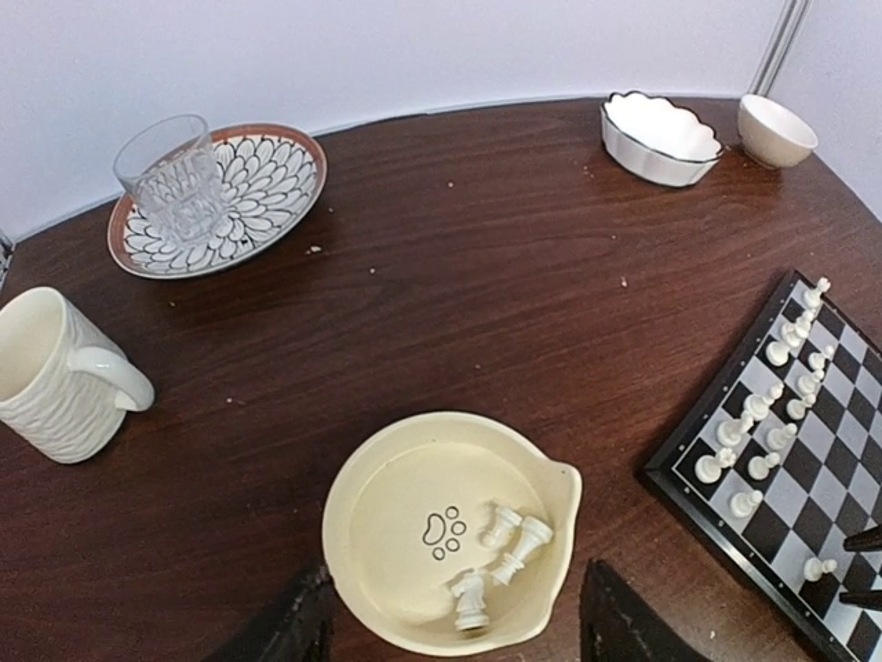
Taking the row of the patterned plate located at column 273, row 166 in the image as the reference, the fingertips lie below it.
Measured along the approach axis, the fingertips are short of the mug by 121 mm.
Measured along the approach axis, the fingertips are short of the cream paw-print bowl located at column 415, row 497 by 129 mm.
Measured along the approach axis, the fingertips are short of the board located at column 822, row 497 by 117 mm.
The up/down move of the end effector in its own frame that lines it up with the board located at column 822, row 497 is 111 mm down.
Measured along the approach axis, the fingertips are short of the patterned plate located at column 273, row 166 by 370 mm.
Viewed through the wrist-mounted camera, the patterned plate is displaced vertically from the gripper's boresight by 77 mm up.
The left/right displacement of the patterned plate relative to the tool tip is 178 mm to the left.
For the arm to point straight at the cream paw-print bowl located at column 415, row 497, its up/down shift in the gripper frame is 95 mm down.
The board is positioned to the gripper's right.
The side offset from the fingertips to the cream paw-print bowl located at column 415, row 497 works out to 24 mm to the left.
